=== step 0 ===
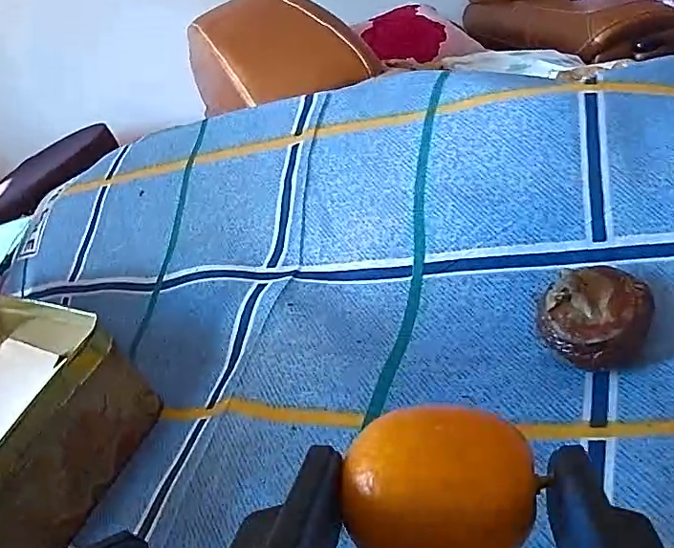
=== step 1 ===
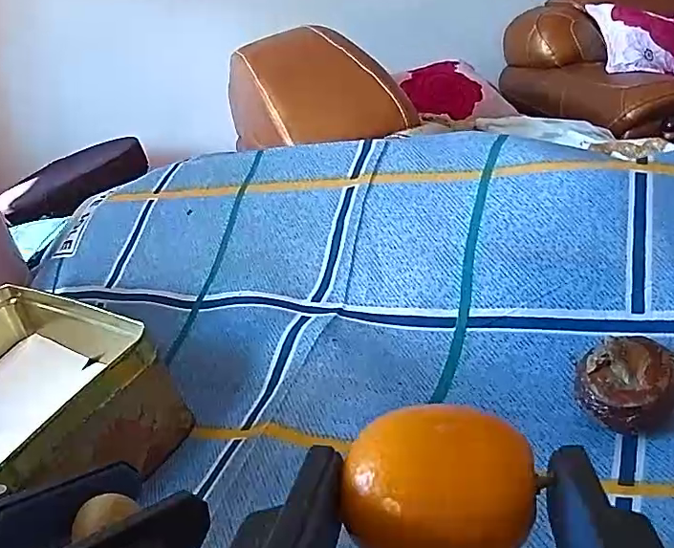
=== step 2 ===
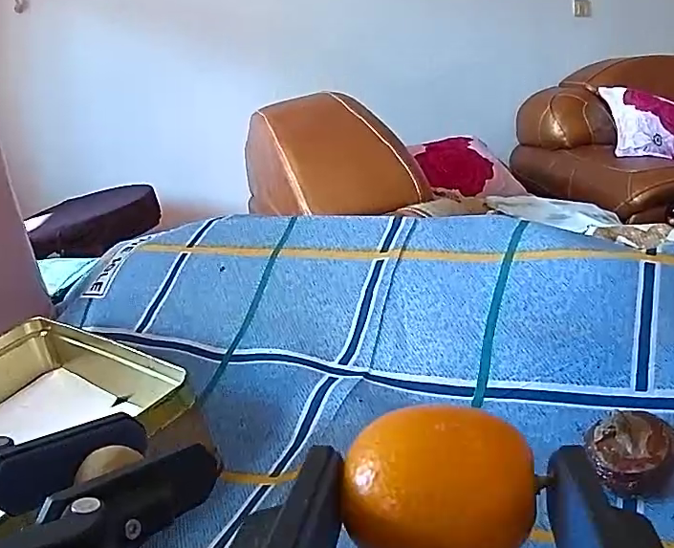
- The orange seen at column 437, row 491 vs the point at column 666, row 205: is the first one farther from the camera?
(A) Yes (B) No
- B
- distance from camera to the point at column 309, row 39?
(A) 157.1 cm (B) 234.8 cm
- B
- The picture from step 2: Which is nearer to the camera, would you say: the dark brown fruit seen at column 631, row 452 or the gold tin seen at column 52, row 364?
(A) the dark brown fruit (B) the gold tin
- A
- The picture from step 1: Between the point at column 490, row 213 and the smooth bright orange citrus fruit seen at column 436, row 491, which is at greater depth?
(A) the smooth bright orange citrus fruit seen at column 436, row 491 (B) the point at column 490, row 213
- B
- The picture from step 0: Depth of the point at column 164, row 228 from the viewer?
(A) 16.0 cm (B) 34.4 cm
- B
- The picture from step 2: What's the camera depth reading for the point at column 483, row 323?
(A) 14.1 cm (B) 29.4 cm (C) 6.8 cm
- B
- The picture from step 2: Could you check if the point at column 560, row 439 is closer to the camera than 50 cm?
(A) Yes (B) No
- A
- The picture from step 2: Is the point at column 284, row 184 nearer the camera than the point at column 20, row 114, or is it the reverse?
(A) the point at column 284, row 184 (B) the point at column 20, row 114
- A
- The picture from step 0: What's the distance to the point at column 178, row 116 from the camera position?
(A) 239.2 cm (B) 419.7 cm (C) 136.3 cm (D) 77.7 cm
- A
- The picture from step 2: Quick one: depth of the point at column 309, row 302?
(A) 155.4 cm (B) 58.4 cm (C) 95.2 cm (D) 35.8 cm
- D
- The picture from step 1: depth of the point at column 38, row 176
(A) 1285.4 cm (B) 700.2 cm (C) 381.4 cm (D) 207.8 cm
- D
